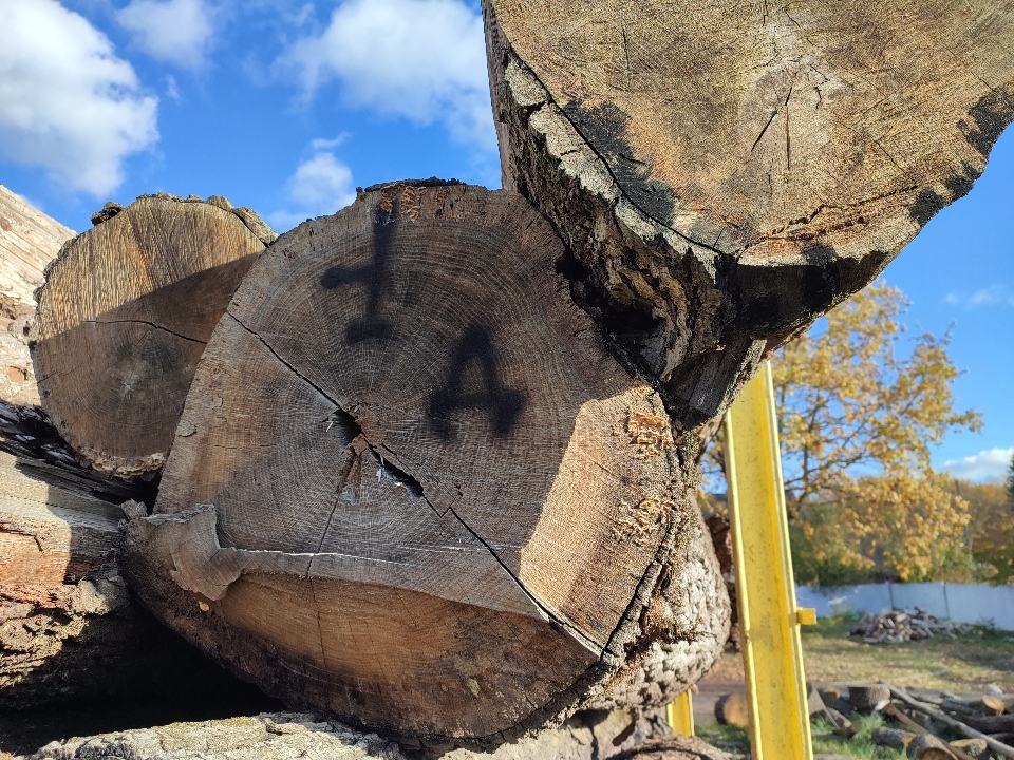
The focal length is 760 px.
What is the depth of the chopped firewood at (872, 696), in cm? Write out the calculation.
Edge pixels: (849, 700), (890, 695)
True span ≈ 36.6 cm
Span in the image = √((890 − 849)² + (700 − 695)²) = 41 px
Depth = focal length × true span ÷ span in the image = 760 × 36.6 ÷ 41 = 678.4 cm
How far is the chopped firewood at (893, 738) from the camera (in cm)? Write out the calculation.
Edge pixels: (871, 731), (910, 742)
True span ≈ 29.4 cm
Span in the image = √((910 − 871)² + (742 − 731)²) = 41 px
Depth = focal length × true span ÷ span in the image = 760 × 29.4 ÷ 41 = 545.0 cm
